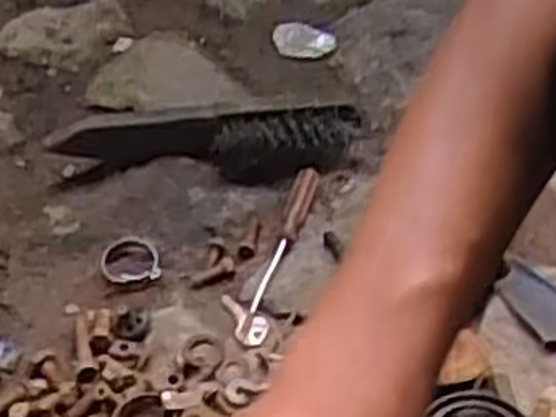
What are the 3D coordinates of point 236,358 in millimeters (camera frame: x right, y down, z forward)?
(-27, 97, 669)

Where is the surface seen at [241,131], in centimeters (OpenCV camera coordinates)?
(-2.7, -5.7, 75.9)

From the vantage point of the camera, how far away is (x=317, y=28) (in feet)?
2.832

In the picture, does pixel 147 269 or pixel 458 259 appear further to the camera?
pixel 147 269

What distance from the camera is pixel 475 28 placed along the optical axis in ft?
1.223

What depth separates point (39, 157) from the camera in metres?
0.781

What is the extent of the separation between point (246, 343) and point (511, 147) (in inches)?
13.66

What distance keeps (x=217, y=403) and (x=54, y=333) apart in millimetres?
124

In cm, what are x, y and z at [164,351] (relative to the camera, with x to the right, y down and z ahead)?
(-7.4, 9.3, 67.2)

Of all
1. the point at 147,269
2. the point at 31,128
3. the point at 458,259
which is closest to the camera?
the point at 458,259

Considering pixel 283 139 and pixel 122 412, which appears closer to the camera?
pixel 122 412

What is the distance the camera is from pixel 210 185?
75.7 cm

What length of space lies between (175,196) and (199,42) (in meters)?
0.177

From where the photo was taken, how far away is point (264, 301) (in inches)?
27.54

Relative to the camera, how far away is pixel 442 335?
1.145 feet

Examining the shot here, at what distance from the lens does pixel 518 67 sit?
361mm

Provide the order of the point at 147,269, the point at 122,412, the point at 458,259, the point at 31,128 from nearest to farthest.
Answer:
the point at 458,259 < the point at 122,412 < the point at 147,269 < the point at 31,128

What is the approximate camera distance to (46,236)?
0.739 metres

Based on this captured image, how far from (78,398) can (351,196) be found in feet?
0.827

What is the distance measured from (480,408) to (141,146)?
30.9 centimetres

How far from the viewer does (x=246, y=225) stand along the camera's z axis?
744 mm

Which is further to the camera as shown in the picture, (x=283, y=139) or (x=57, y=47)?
(x=57, y=47)

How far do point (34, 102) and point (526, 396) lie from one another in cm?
44.1
